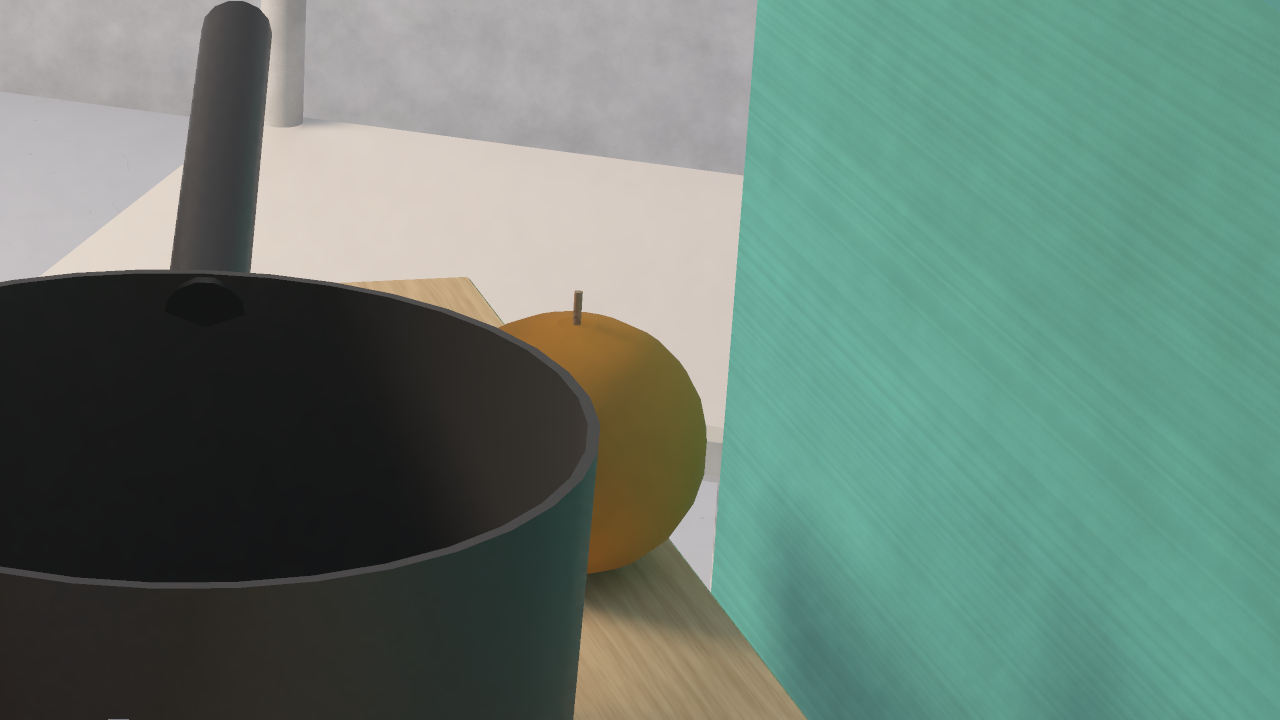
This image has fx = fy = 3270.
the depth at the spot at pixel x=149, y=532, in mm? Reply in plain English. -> The distance between the lens and the spot at pixel x=149, y=532 is 896 mm.
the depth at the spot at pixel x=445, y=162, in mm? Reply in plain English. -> The distance between the lens and the spot at pixel x=445, y=162 is 2000 mm.
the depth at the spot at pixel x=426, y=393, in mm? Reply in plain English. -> The distance between the lens and the spot at pixel x=426, y=393 is 867 mm.
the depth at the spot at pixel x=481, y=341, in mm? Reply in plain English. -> The distance between the lens and the spot at pixel x=481, y=341 is 850 mm.
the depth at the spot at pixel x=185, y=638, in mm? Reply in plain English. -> The distance between the lens and the spot at pixel x=185, y=638 is 696 mm.
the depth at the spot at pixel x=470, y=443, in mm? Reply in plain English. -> The distance between the lens and the spot at pixel x=470, y=443 is 860 mm.
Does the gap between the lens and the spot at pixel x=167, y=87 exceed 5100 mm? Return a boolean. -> false
